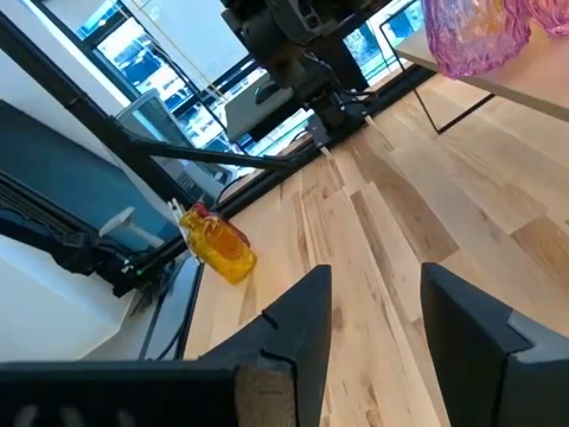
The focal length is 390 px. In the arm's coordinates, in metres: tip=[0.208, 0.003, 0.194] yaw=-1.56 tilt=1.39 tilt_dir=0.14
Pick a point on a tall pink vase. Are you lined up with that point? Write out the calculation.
Tall pink vase: at (477, 29)
Where the gripper would land if lowered vertically: below the picture
Error right in the picture ~ 0.090 m
Error up in the picture ~ 0.218 m
Picture right, in the arm's axes = (cos(yaw), sin(yaw)) = (cos(-1.56), sin(-1.56)) = (0.011, -1.000)
Picture up, in the arm's axes = (-sin(yaw), cos(yaw)) = (1.000, 0.011)
Move = error right * picture right + error up * picture up = 0.090 * (0.011, -1.000) + 0.218 * (1.000, 0.011) = (0.219, -0.088) m
Target = tip + move = (0.208, 0.003) + (0.219, -0.088) = (0.427, -0.085) m
Length of the move = sqrt(0.219**2 + (-0.088)**2) = 0.236 m
Lined up (within 0.02 m)? 0.236 >= 0.02, so no
